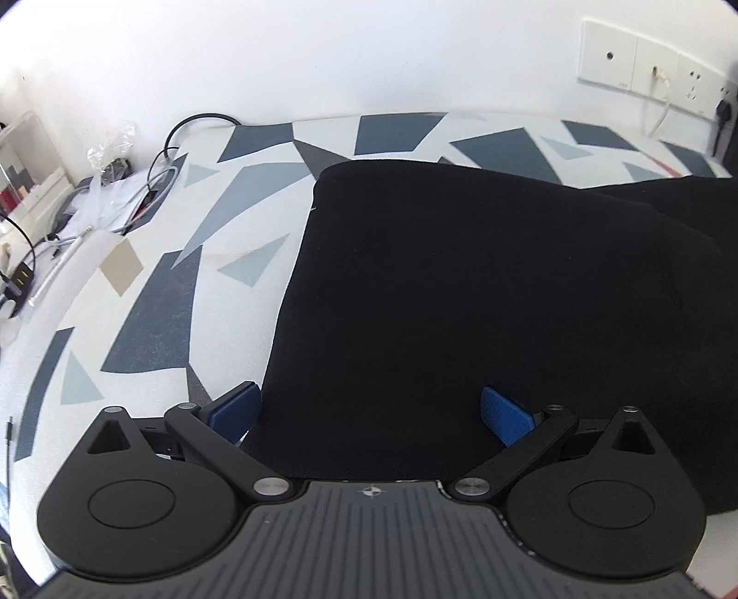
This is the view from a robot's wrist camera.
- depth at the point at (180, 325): 23 cm
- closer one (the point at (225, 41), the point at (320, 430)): the point at (320, 430)
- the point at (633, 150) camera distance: 31 cm
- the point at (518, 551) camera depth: 4 cm
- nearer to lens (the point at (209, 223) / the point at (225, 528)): the point at (225, 528)
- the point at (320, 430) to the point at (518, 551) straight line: 11 cm
